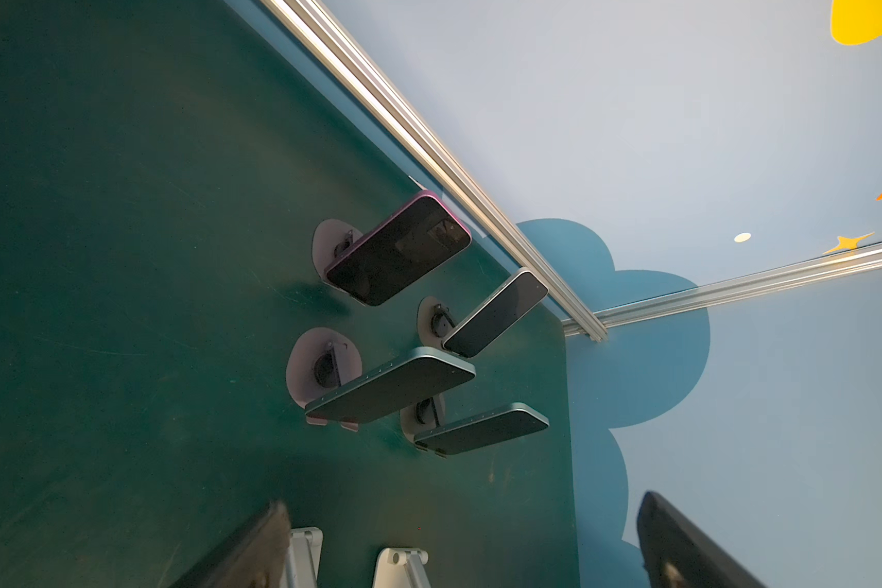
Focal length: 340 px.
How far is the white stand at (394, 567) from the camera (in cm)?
34.7
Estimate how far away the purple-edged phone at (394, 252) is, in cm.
34.5
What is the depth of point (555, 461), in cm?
72.1
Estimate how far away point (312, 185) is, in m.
0.389
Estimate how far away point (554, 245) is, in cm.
67.3
